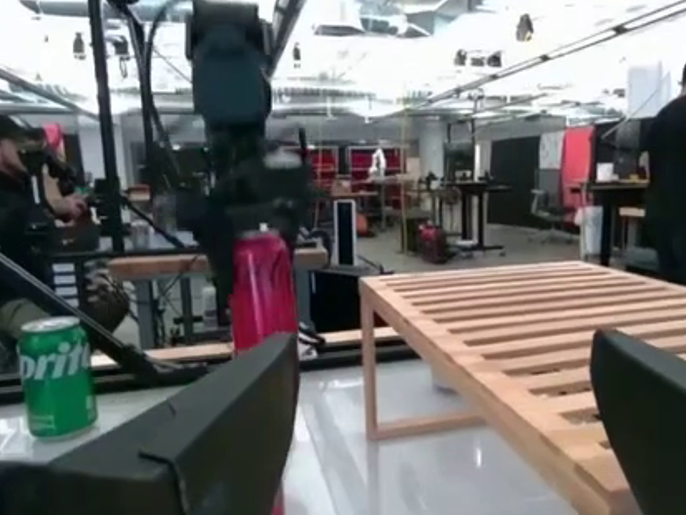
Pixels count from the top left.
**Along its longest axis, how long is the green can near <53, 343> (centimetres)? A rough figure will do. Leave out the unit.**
13

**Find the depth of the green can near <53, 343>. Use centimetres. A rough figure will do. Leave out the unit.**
57

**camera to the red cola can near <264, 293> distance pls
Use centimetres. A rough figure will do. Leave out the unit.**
53

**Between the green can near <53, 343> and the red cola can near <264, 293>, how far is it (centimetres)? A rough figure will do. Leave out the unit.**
24

